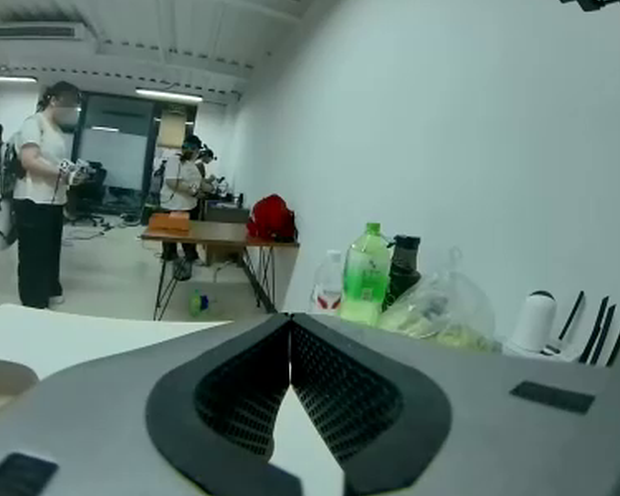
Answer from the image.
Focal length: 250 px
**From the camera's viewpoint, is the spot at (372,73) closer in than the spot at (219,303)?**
yes

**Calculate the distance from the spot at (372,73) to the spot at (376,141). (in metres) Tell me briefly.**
About 0.36 meters.

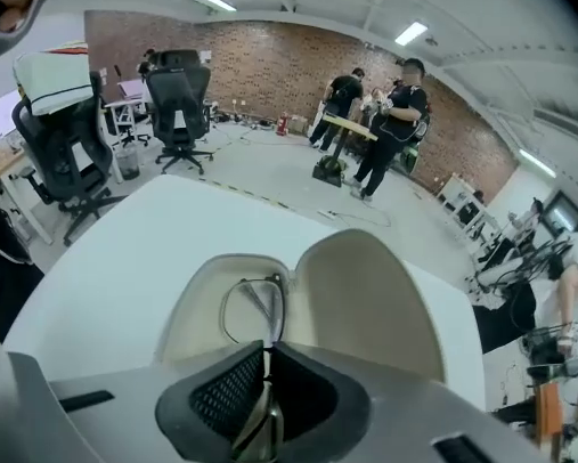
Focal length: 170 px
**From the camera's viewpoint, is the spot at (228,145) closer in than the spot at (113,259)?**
no

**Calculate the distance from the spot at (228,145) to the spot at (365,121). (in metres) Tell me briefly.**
About 2.80 meters.

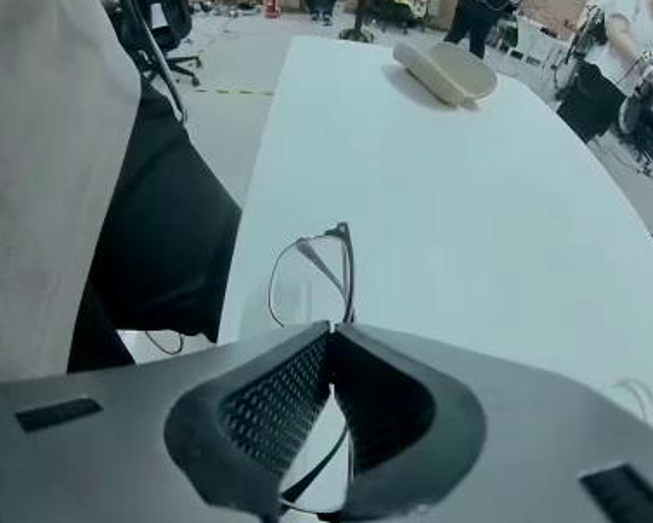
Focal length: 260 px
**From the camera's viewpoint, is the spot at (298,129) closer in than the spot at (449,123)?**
yes

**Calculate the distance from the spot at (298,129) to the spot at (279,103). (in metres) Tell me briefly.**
About 0.06 meters.

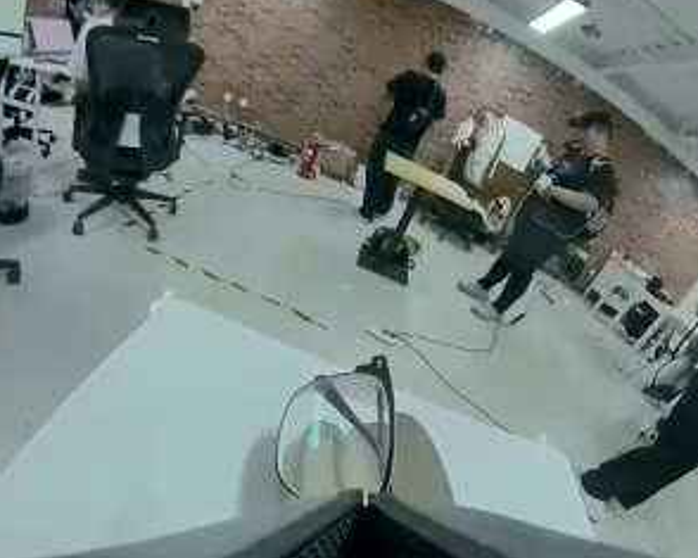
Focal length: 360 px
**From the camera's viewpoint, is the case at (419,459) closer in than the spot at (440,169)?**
yes

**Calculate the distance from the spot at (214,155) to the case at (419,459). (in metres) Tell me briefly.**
About 3.67 meters.

